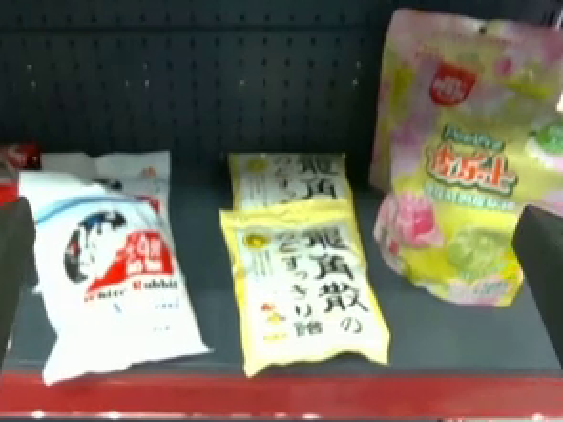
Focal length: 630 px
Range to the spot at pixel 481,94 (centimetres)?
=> Roughly 52.5 centimetres.
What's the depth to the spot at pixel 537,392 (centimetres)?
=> Roughly 53.1 centimetres.
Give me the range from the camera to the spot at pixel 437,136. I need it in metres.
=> Estimated at 0.525 metres.
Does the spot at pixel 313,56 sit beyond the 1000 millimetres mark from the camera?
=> Nope.
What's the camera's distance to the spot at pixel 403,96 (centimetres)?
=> I'd say 54.9 centimetres.
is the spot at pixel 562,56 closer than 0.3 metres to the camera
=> Nope.
